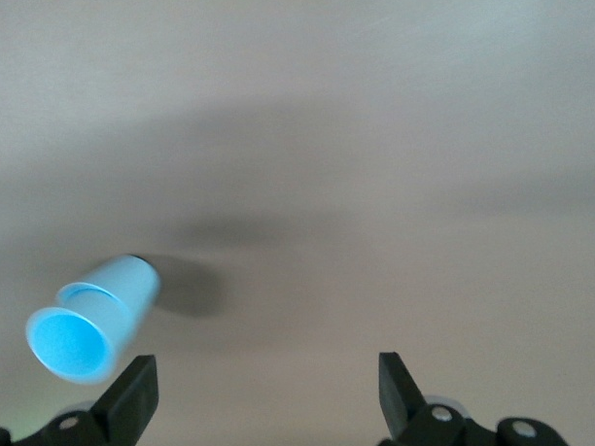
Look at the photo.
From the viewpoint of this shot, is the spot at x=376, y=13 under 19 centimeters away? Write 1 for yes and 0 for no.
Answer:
0
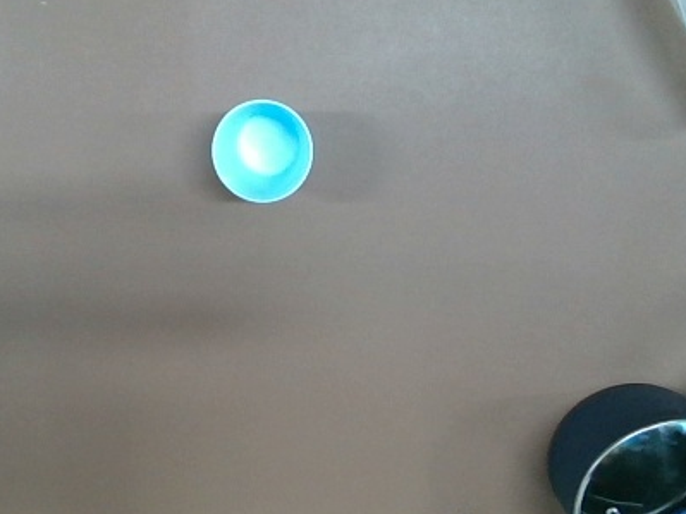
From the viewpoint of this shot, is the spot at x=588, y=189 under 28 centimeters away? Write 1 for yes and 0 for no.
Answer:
0
